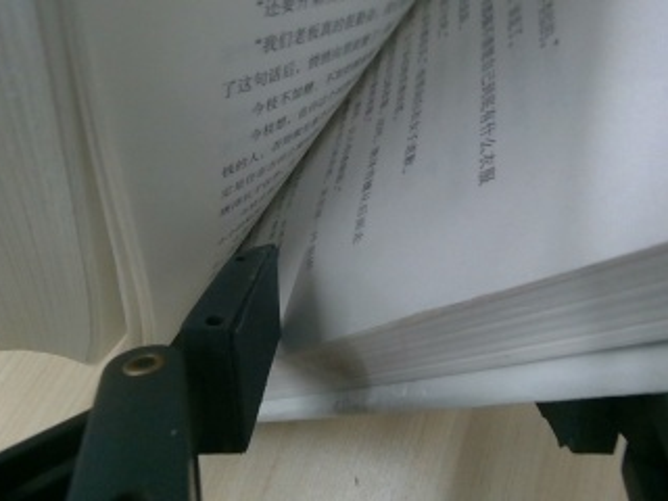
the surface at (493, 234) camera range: 0.06m
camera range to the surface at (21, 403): 0.22m
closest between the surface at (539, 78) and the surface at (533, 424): the surface at (539, 78)
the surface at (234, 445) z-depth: 0.07m
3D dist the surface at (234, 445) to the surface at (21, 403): 0.20m
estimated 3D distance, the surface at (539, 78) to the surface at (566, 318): 0.04m
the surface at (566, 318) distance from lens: 0.06m
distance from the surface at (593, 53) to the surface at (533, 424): 0.12m
